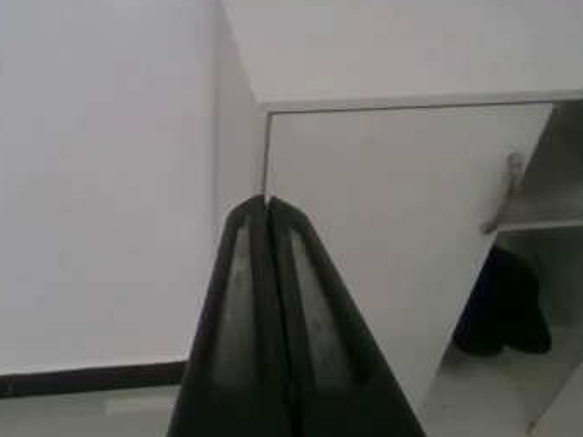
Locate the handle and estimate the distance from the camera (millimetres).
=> (x=510, y=191), 475 mm
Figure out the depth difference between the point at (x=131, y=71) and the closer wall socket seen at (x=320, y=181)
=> No wall socket visible
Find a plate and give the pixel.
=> Plate not visible
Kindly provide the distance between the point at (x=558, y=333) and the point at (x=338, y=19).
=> 529 mm
